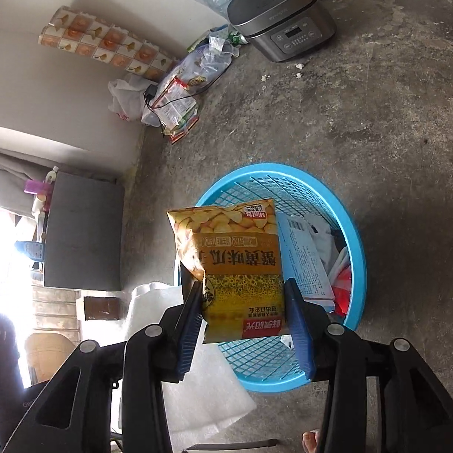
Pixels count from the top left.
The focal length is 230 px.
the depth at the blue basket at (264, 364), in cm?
24.4 centimeters
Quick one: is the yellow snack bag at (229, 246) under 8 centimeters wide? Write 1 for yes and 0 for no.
1
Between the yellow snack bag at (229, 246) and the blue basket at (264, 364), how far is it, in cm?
20.0 centimeters
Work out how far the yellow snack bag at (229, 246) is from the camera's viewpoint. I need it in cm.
12.0 centimeters
